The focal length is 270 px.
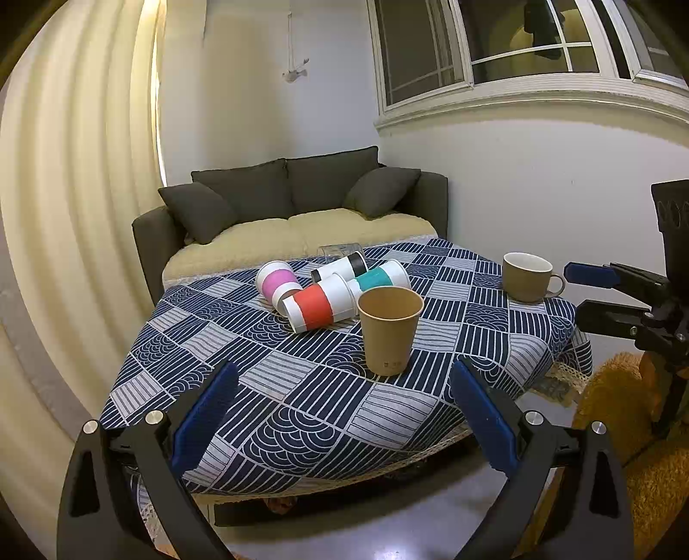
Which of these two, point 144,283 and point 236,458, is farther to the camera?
point 144,283

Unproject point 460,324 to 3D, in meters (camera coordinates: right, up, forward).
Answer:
(0.171, -0.053, 0.368)

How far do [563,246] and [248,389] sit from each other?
34.66 inches

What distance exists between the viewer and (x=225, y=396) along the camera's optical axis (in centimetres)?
9.6

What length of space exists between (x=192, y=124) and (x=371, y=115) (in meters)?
1.146

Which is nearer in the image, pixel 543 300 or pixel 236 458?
pixel 236 458

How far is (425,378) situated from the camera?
28.3cm

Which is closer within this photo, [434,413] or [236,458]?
[236,458]

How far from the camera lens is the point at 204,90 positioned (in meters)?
1.103

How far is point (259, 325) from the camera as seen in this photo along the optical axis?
41.5 cm

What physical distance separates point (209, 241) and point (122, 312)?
0.536m

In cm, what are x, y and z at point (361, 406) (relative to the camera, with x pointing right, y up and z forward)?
(1.5, -12.1, 25.7)

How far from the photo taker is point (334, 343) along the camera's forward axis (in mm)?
360

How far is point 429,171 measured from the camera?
118.0 centimetres

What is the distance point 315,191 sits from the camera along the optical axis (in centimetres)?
140.0

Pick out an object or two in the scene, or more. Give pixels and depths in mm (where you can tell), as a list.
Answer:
- brown paper cup [389, 328]: 254 mm
- tan mug [526, 276]: 377 mm
- clear glass [339, 250]
- dark sofa [292, 202]: 1419 mm

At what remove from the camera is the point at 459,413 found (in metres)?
0.278

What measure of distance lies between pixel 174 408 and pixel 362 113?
71.75 inches
